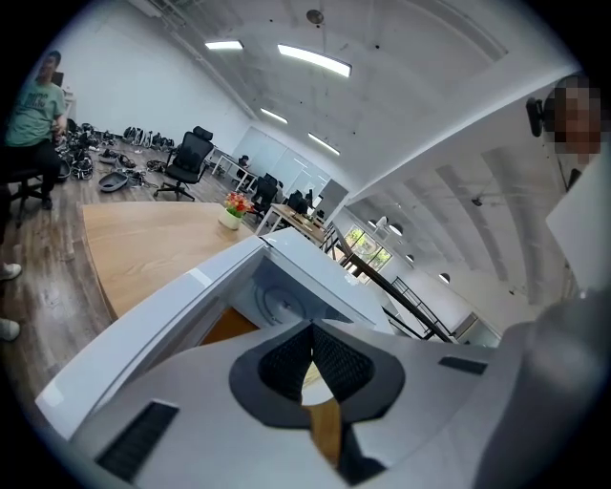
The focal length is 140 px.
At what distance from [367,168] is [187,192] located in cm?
521.9

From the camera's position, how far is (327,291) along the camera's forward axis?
31.8 centimetres

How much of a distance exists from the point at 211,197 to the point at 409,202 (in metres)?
5.638

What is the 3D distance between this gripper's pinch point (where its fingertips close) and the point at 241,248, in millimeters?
172

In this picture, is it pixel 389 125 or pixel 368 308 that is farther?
pixel 389 125

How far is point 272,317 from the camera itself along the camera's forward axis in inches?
16.01

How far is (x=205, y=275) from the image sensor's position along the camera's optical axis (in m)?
0.138

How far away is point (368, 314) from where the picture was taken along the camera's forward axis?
33.5 cm

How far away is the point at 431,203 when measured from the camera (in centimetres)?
329.7

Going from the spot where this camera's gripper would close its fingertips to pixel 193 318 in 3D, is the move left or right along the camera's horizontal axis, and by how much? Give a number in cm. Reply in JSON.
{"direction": "left", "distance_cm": 12.3}

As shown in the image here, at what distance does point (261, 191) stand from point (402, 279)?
6.487 metres

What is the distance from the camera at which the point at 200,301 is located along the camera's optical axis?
11.6cm

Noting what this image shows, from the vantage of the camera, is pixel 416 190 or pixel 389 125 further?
pixel 416 190

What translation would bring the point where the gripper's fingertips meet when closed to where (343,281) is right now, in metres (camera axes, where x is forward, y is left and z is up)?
(0.313, -0.098, -0.051)

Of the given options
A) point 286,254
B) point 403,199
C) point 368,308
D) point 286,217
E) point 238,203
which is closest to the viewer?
point 286,254

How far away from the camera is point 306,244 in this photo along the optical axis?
1.617ft

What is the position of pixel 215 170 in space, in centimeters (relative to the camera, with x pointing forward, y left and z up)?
(384.5, 297.5, 245.0)

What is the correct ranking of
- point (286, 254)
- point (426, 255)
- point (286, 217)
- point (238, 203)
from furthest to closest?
point (426, 255), point (286, 217), point (238, 203), point (286, 254)

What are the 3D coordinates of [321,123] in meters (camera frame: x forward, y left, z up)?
(3.860, -0.428, 4.024)

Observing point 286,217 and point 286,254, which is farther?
point 286,217

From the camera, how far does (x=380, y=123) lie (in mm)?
2443

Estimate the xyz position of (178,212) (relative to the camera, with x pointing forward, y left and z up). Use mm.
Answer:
(529, 606, 160)

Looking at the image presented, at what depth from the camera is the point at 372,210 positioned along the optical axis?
5.778 m

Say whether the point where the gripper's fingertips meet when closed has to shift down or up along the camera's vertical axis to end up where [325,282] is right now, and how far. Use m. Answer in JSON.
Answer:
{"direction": "down", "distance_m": 0.031}

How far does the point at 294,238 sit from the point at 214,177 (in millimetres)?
4918

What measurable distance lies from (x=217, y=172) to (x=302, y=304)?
5.464m

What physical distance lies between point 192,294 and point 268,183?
2897 millimetres
